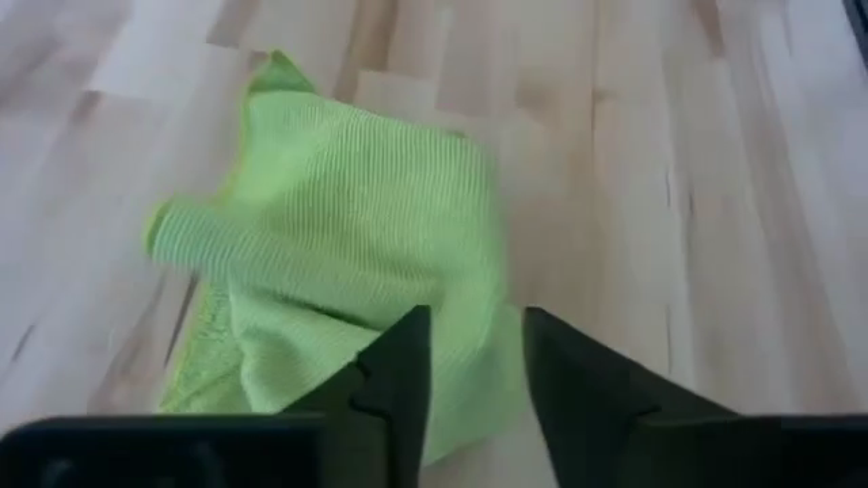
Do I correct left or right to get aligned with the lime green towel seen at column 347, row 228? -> left
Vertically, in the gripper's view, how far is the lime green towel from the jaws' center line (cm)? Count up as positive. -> +0.5
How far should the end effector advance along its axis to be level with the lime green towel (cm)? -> 6.3
